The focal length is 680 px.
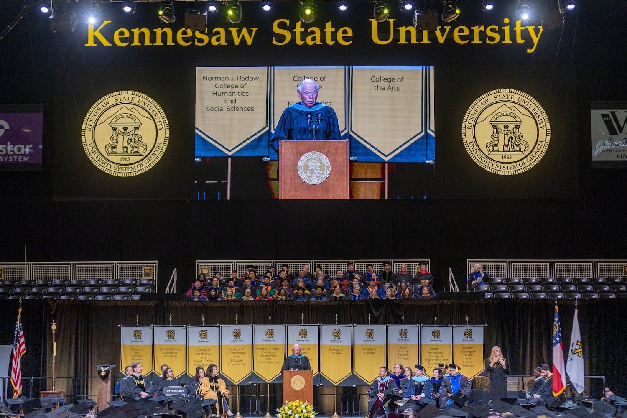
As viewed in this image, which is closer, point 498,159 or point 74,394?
point 74,394

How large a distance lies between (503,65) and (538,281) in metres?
6.77

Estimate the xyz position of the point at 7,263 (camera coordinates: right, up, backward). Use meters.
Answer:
(-9.54, -1.71, -21.11)

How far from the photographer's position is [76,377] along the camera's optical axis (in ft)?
53.0

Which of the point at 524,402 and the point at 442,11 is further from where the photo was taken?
the point at 442,11

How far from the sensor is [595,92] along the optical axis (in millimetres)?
21484

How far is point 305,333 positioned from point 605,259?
34.3ft

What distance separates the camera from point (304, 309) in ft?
54.1

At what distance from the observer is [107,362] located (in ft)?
54.0

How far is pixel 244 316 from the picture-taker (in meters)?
16.6

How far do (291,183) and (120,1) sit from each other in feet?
24.0

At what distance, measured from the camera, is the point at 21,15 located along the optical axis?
2128 centimetres

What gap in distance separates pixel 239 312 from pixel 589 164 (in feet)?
40.1

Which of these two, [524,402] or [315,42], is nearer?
[524,402]

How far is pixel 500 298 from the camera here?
16.4 meters

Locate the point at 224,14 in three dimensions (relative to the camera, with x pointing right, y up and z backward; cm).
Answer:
(-244, 531, -1848)

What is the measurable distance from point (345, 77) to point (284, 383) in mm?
10324

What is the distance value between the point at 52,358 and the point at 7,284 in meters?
4.51

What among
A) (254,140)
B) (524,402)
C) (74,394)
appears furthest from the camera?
(254,140)

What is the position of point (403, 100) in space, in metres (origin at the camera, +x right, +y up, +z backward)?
(2.80, 3.35, -20.94)

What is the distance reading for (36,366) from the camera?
638 inches

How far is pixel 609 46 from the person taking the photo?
21.5 meters

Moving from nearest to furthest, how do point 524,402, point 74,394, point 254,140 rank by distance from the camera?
point 524,402, point 74,394, point 254,140
